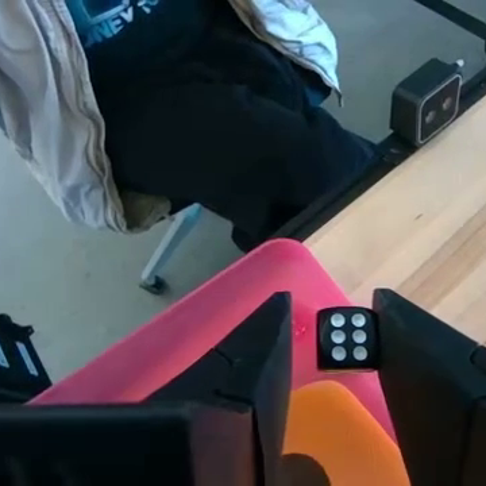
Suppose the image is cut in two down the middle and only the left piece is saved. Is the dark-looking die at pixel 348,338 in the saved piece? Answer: no
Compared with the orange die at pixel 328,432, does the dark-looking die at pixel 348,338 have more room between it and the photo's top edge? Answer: no
